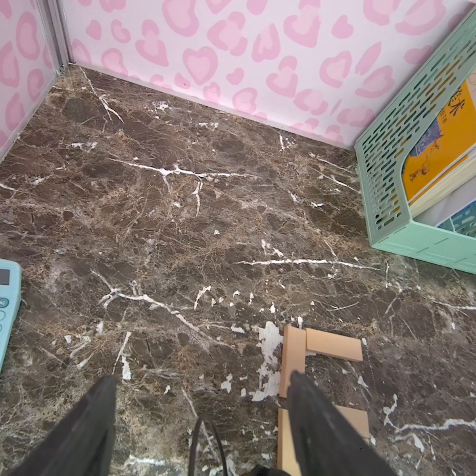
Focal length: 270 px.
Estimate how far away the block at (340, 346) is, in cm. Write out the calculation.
Physical size ≈ 8.8 cm
Endpoints: (306, 339), (361, 351)
Size in pixels = √((361 - 306)² + (351 - 339)²) = 56 px
Distance from the camera = focal length · physical size / size in pixels = 270 · 8.8 / 56 = 42.4 cm
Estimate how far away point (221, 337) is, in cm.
37.8
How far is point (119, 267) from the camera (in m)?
0.39
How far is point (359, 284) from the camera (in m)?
0.46
